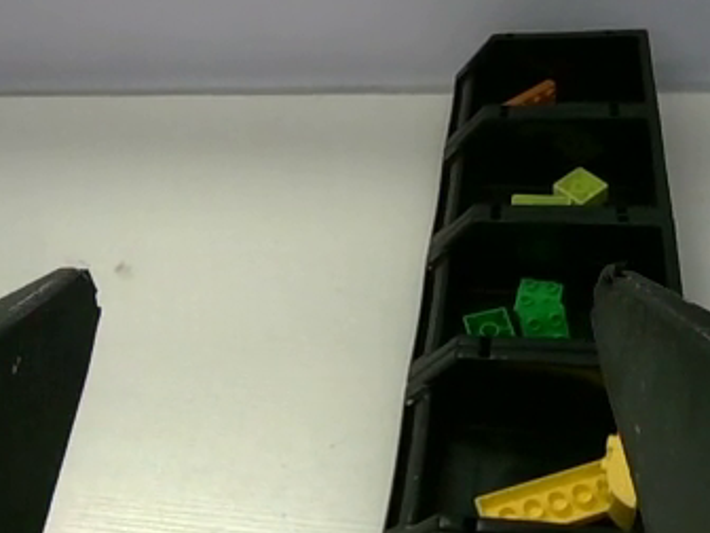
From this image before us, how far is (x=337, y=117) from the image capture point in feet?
2.770

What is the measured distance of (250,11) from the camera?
848 millimetres

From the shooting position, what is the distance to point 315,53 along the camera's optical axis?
2.870 feet

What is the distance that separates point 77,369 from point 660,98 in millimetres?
751

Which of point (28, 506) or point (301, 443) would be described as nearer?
point (28, 506)

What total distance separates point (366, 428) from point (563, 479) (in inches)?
5.40

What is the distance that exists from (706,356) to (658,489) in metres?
0.028

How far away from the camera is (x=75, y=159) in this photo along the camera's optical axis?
34.01 inches

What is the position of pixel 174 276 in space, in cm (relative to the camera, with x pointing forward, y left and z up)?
(72.5, 15.7, -0.7)

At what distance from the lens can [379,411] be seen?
1.982ft

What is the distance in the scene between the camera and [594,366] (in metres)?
0.510

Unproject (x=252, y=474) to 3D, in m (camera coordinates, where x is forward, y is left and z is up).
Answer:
(0.585, 0.070, -0.140)

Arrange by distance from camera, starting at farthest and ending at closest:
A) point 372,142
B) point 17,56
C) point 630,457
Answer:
point 17,56, point 372,142, point 630,457

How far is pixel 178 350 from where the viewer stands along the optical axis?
669 millimetres

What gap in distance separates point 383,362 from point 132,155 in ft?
1.260

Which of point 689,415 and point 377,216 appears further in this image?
point 377,216

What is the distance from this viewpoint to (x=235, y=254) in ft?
2.396

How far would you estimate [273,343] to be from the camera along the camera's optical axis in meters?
0.658

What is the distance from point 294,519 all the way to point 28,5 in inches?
25.70

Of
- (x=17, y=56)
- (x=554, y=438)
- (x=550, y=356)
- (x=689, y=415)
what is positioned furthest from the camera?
(x=17, y=56)

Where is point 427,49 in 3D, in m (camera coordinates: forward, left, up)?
(0.844, -0.075, 0.224)

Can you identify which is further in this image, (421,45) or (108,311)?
(421,45)

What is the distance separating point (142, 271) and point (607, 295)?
63.2 cm
